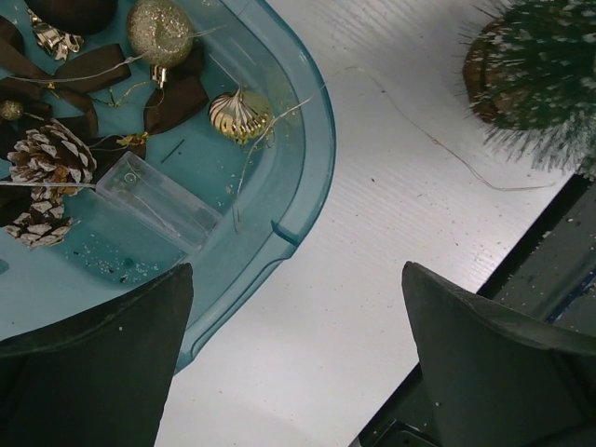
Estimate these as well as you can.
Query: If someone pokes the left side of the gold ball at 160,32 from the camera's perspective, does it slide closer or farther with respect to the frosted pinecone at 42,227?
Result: farther
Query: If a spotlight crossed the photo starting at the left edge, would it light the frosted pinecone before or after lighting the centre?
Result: before
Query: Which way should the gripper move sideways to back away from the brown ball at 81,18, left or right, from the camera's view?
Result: right
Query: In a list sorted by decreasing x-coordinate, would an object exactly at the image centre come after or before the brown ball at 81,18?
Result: before
